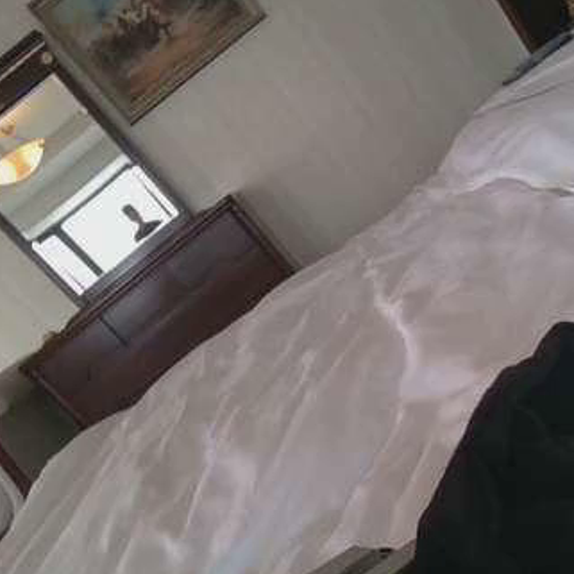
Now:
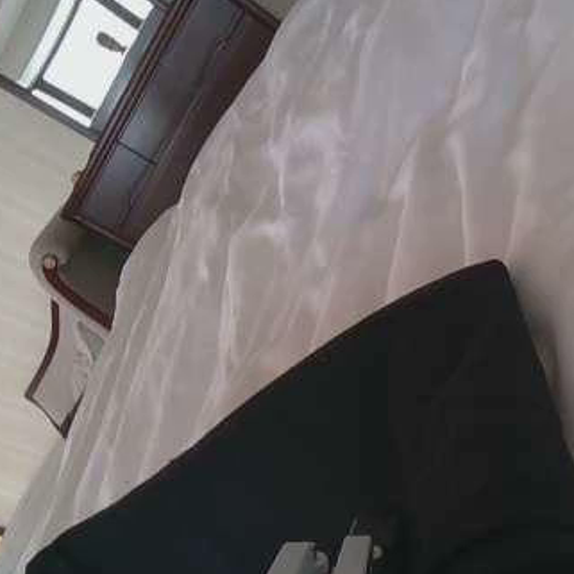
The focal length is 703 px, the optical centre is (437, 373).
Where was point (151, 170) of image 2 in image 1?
[121, 351]
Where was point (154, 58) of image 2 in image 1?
[161, 258]
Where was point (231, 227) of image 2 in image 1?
[147, 504]
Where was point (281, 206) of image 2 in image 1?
[188, 525]
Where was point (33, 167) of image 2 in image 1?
[11, 313]
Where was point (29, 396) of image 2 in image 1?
out of view
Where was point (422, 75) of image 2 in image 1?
[329, 474]
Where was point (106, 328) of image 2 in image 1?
[17, 486]
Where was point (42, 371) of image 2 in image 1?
out of view
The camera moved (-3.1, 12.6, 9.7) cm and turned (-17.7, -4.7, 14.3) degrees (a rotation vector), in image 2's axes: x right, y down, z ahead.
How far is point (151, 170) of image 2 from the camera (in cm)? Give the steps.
Match in image 1: (121, 351)
Lens distortion: small
With the camera's turn undone = (121, 351) rotated by (17.7, 4.7, -14.3) degrees = (154, 206)
Disparity in y = 206 - 170 = 36 px
Pixels from centre = 206 - 373 = -167 px
Depth = (focal length * move down - pixels from centre * move ahead) / disparity = (703 * 12.6 - (-167) * 9.7) / 36 = (8857.8 - (-1619.9)) / 36 = 10477.7 / 36 = 291.0 cm
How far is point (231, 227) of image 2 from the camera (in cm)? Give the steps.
Match in image 1: (147, 504)
Lens distortion: small
With the camera's turn undone = (147, 504) rotated by (17.7, 4.7, -14.3) degrees = (230, 344)
Disparity in y = 344 - 227 = 117 px
Pixels from centre = 344 - 373 = -29 px
Depth = (focal length * move down - pixels from centre * move ahead) / disparity = (703 * 12.6 - (-29) * 9.7) / 117 = (8857.8 - (-281.3)) / 117 = 9139.1 / 117 = 78.1 cm
